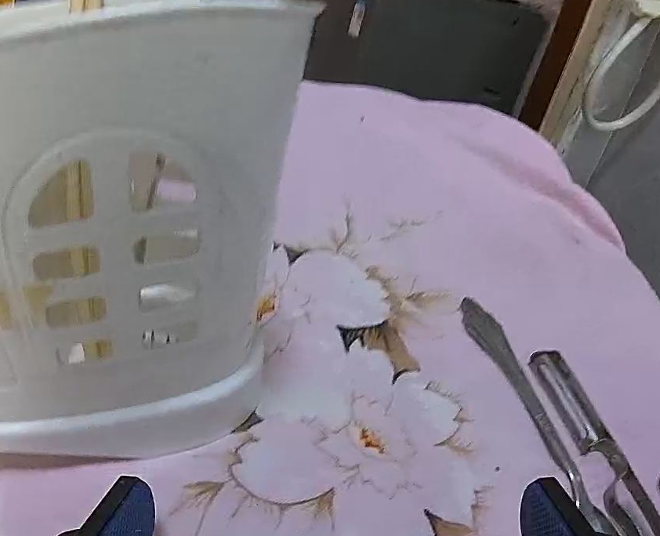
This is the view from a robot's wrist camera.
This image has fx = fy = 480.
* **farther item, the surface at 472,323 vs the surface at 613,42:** surface at 613,42
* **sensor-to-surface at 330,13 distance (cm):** 129.4
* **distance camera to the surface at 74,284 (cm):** 9.5
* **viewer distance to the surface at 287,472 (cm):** 14.0
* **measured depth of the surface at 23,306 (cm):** 9.2
